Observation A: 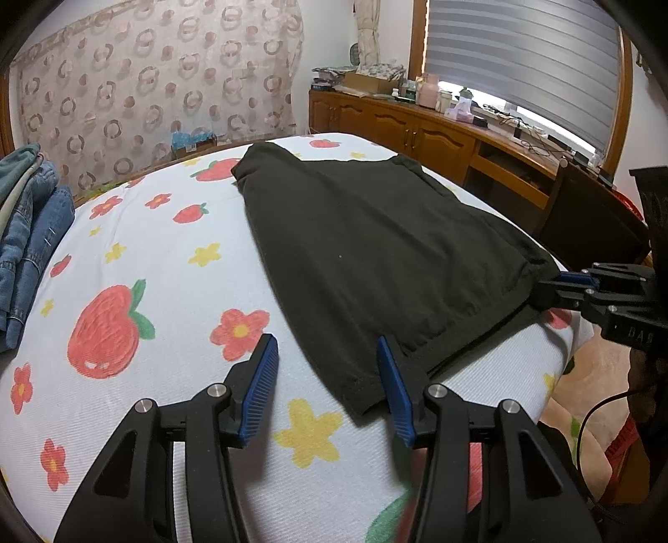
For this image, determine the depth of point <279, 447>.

approximately 9.6 centimetres

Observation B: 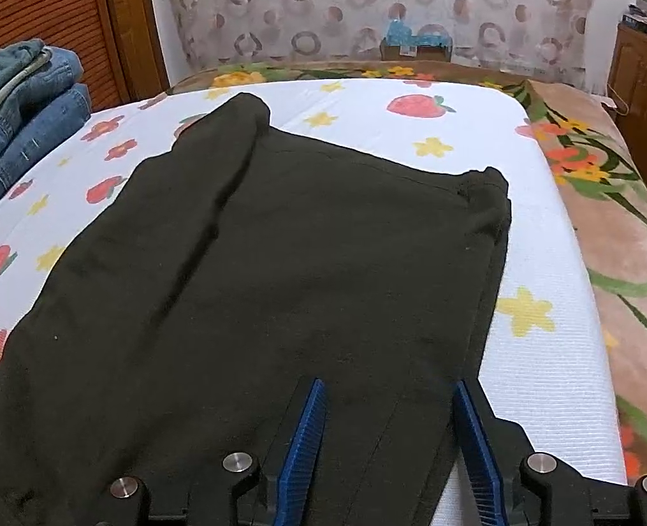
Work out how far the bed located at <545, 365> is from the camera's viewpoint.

approximately 13.3 centimetres

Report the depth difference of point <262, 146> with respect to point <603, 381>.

approximately 12.7 centimetres

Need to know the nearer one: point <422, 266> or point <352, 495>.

point <352, 495>

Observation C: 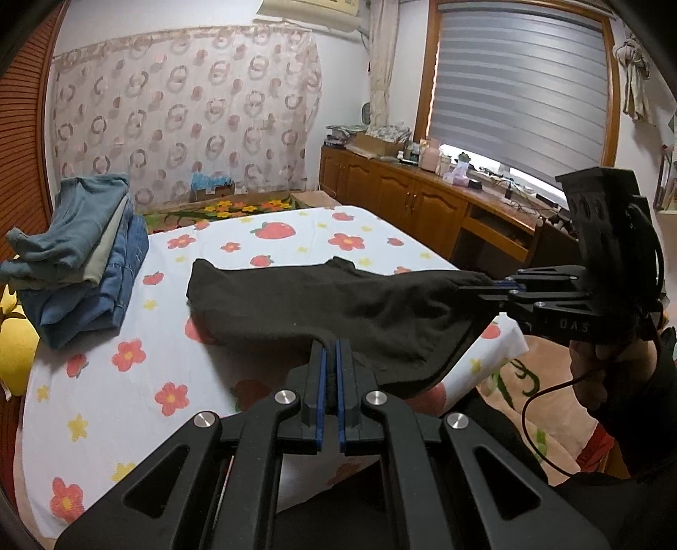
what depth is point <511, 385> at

approximately 51.2 centimetres

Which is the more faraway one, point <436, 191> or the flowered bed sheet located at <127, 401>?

point <436, 191>

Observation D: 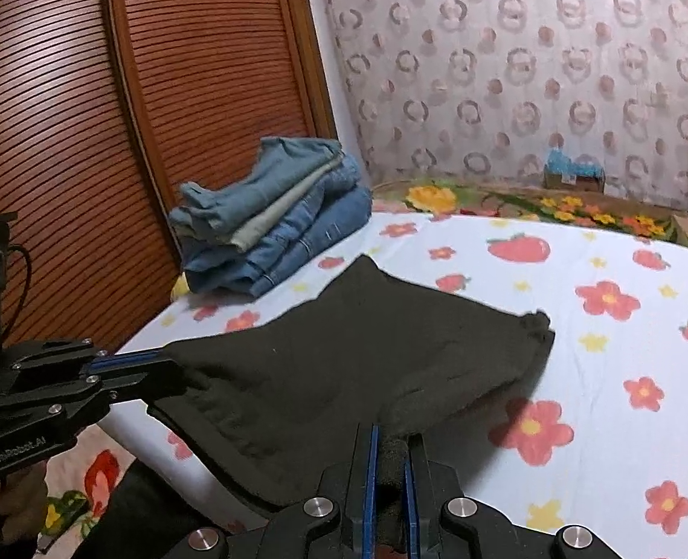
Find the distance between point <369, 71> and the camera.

approximately 204.5 centimetres

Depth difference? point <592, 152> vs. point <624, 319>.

approximately 134.0 centimetres

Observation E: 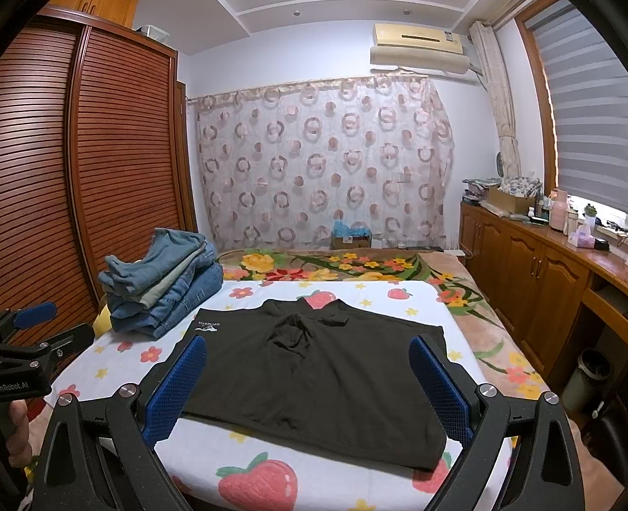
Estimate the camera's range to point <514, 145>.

approximately 144.9 centimetres

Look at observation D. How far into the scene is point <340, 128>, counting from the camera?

approximately 230.5 centimetres

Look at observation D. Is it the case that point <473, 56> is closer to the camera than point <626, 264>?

no

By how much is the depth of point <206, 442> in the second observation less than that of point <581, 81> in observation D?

134.9 centimetres

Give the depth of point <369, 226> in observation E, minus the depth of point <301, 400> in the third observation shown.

209.3 centimetres

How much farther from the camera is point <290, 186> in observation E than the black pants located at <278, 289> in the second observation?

200.3 centimetres

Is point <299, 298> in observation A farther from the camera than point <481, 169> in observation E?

no

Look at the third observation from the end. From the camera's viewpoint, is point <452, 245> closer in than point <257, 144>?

yes

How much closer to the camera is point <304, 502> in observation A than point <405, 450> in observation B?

2.9 centimetres

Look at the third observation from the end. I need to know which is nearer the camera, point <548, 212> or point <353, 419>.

point <353, 419>

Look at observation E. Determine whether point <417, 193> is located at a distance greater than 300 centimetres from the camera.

no

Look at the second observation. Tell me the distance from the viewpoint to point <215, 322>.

approximately 15.3 centimetres

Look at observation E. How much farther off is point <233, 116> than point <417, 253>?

approximately 52.4 centimetres

